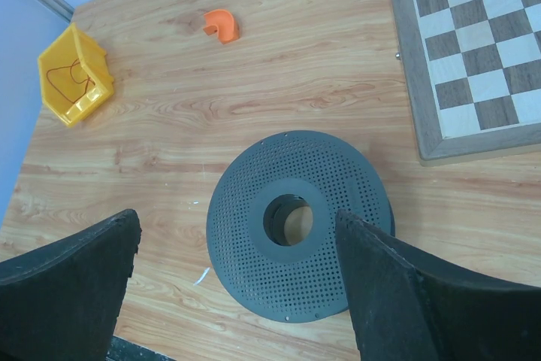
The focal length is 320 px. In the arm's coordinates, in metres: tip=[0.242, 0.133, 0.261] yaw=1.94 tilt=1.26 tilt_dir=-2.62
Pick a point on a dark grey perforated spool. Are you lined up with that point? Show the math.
Dark grey perforated spool: pixel (281, 280)
Spot straight below the gripper: (343, 262)
Gap right in the image ≈ -0.049 m
Gap up in the image ≈ -0.020 m
Image right, in the arm's axes = (cos(yaw), sin(yaw)) = (cos(1.94), sin(1.94)) = (-0.361, 0.933)
Image up, in the arm's axes = (-sin(yaw), cos(yaw)) = (-0.933, -0.361)
Move = gap right * image right + gap up * image up = -0.049 * (-0.361, 0.933) + (-0.020) * (-0.933, -0.361) = (0.036, -0.038) m
Target = tip + move = (0.242, 0.133) + (0.036, -0.038) = (0.278, 0.095) m
Length of the move = sqrt(0.036^2 + (-0.038)^2) = 0.052 m
Lined up (within 0.02 m)? 0.052 >= 0.02, so no
